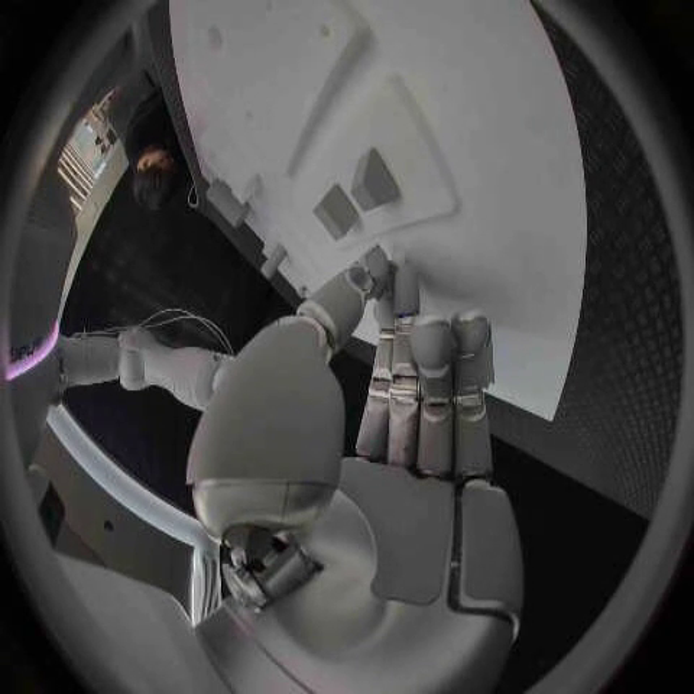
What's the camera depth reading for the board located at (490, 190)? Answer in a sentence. The distance from the camera to the board located at (490, 190) is 2.2 inches.
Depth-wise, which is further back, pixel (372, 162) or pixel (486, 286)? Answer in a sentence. Between pixel (372, 162) and pixel (486, 286), the one lying at greater depth is pixel (486, 286).
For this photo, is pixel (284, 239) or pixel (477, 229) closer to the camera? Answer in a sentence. Of the two, pixel (284, 239) and pixel (477, 229), the one nearest the camera is pixel (477, 229).
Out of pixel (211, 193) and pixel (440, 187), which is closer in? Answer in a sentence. Checking pixel (211, 193) against pixel (440, 187), the one with less depth is pixel (440, 187).
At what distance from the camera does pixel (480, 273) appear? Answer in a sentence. From the viewpoint of this photo, pixel (480, 273) is 3.4 inches away.
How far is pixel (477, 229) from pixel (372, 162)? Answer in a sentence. Measured point to point, pixel (477, 229) and pixel (372, 162) are 2.0 inches apart.
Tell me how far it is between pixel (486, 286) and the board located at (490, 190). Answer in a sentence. The estimated distance from the board located at (490, 190) to pixel (486, 286) is 1.8 inches.
